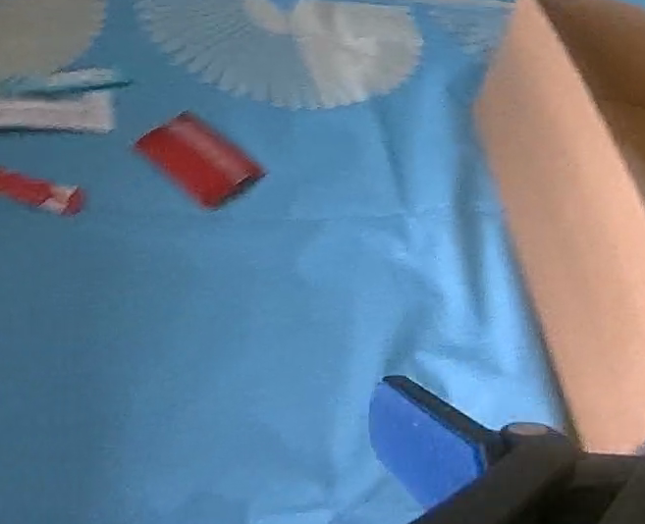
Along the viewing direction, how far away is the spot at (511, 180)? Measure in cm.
56.6 centimeters
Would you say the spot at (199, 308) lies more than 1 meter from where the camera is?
No
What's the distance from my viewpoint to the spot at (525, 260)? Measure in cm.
54.0 centimeters
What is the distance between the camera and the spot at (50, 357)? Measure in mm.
416 millimeters
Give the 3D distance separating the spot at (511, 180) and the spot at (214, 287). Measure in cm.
25.3 centimeters
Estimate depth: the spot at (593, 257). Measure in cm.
45.7 centimeters
